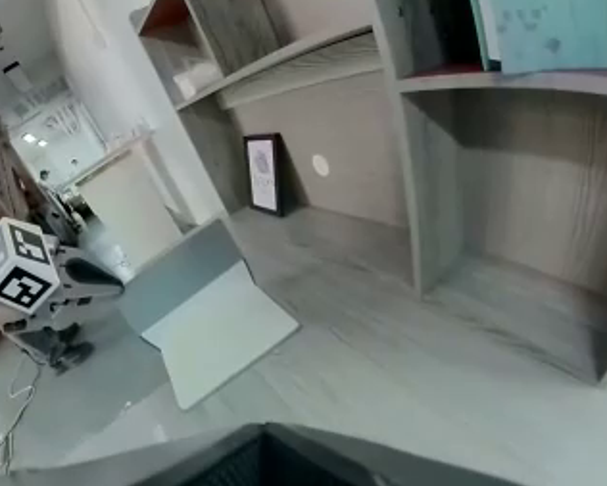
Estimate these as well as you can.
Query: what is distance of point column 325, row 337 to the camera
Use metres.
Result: 0.389 m
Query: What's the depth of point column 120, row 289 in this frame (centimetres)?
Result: 38.4 cm
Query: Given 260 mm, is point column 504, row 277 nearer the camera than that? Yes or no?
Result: no
